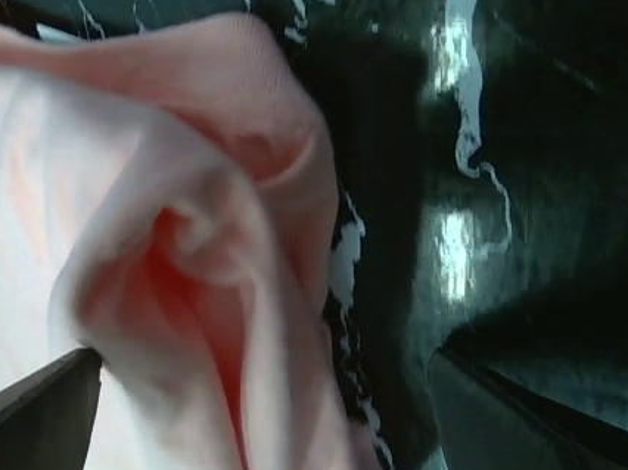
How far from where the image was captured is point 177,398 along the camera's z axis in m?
0.14

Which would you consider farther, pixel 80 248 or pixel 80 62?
pixel 80 62

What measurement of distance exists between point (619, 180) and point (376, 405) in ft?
0.32

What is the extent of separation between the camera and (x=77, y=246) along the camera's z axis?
0.12 metres

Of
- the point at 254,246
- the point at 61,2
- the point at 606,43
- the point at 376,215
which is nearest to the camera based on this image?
the point at 606,43

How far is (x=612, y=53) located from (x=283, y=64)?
2.66 inches

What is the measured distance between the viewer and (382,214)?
0.14 metres

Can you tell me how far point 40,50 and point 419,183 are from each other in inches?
4.72

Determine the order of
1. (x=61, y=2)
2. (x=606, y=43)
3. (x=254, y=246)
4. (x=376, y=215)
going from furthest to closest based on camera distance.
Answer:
(x=61, y=2), (x=376, y=215), (x=254, y=246), (x=606, y=43)

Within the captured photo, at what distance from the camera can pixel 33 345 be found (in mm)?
236

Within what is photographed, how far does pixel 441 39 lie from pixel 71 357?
10.5 centimetres

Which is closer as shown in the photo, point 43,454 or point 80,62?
point 43,454

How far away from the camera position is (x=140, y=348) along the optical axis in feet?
0.43

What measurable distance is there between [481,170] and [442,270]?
0.091 ft

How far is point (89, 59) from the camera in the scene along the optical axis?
160 millimetres

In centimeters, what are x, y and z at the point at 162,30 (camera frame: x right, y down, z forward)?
(-3.9, -5.2, 14.9)

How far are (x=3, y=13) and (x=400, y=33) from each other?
151mm

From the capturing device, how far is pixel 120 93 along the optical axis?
15.4 centimetres

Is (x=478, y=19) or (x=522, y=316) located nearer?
(x=478, y=19)

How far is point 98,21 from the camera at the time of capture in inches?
6.80

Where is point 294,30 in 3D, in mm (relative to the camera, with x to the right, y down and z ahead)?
(-5, -46, 136)

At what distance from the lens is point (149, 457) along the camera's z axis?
6.15 inches

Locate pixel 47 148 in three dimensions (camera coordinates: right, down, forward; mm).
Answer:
(-74, -24, 156)
